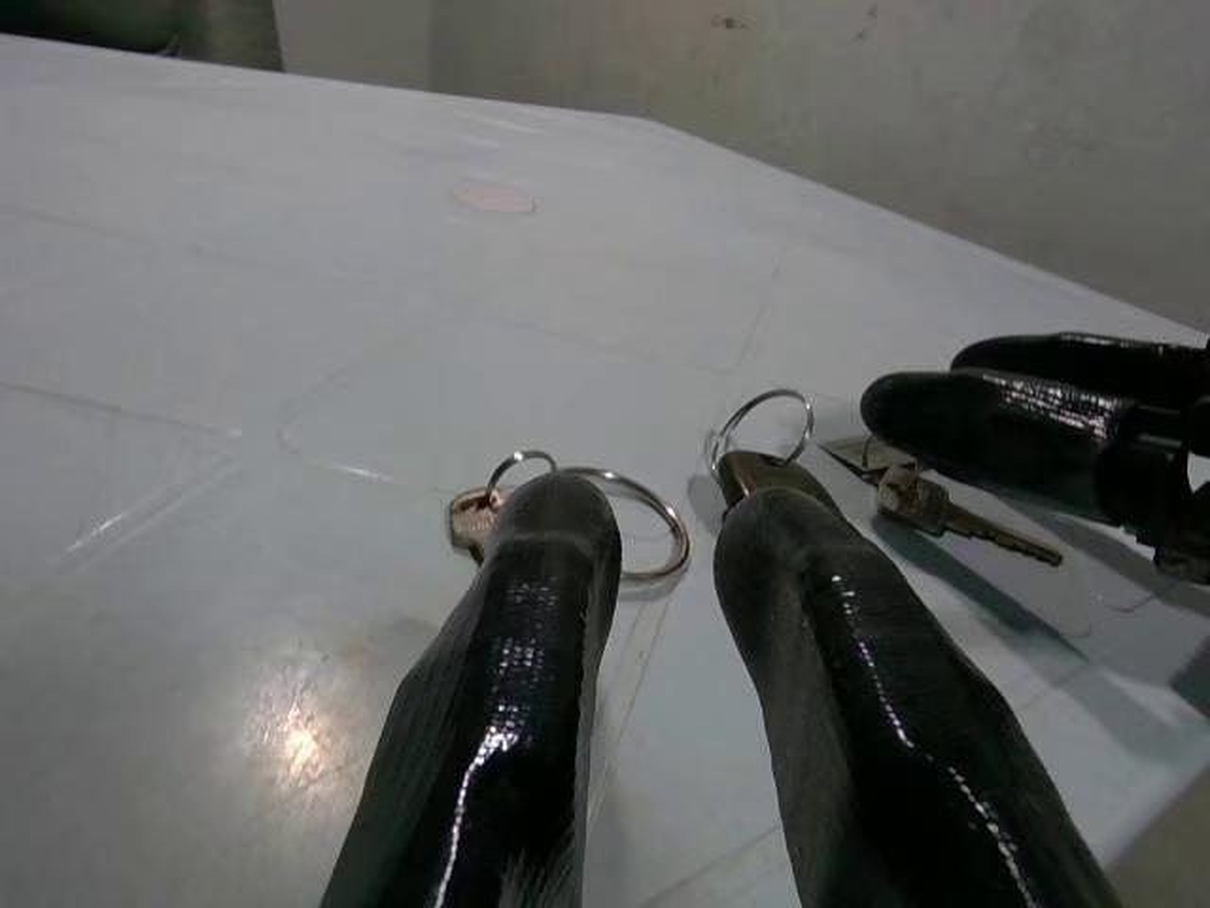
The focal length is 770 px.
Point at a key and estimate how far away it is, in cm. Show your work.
Pixel: (910, 500)
Opposite edges: (880, 482), (1059, 564)
Span in the image = √((1059 - 880)² + (564 - 482)²) = 197 px
True span ≈ 5.2 cm
Depth = focal length × true span / span in the image = 770 × 5.2 / 197 = 20.3 cm
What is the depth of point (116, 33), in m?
1.106
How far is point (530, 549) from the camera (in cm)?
7.6
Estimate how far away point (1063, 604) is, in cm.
19.6
